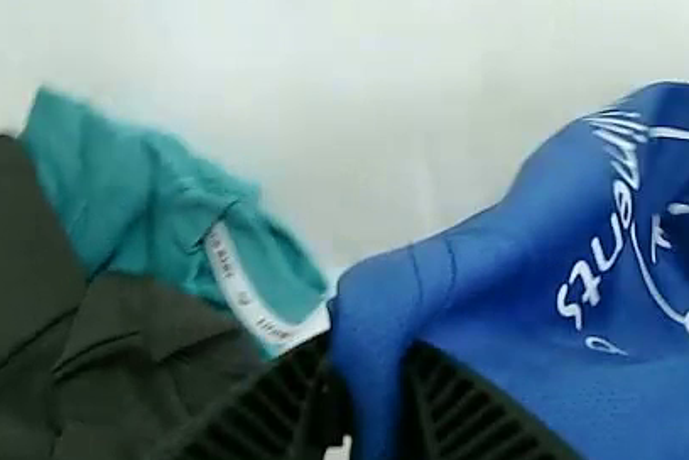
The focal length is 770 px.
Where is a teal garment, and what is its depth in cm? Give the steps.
Position in the image: (137, 202)
Endpoints: (38, 170), (324, 279)
Size in pixels = √((324 − 38)² + (279 − 170)²) = 306 px
Actual size ≈ 12.5 cm
Depth = focal length × actual size ÷ size in pixels = 770 × 12.5 ÷ 306 = 31.5 cm
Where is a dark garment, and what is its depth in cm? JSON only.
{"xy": [29, 379], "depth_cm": 28.1}
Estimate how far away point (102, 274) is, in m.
0.296
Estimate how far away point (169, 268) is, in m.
0.296
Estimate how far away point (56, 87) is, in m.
0.325
